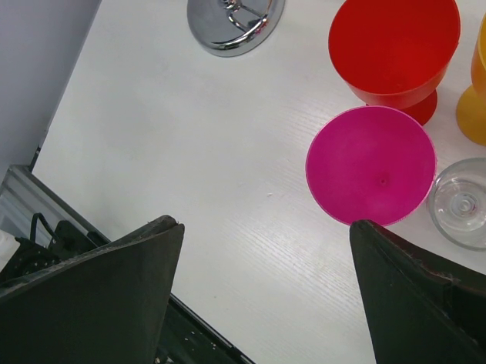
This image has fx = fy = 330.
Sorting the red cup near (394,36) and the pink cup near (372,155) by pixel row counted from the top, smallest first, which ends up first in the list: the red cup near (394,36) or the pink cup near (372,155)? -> the red cup
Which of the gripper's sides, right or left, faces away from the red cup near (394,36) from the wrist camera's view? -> left
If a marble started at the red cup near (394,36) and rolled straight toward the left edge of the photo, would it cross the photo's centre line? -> yes
